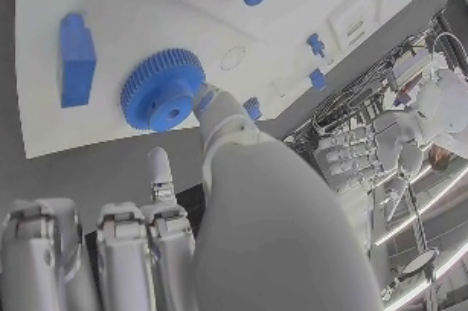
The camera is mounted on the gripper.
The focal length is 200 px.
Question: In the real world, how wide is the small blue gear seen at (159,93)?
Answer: 55 mm

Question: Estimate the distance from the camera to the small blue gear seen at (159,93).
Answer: 117 mm

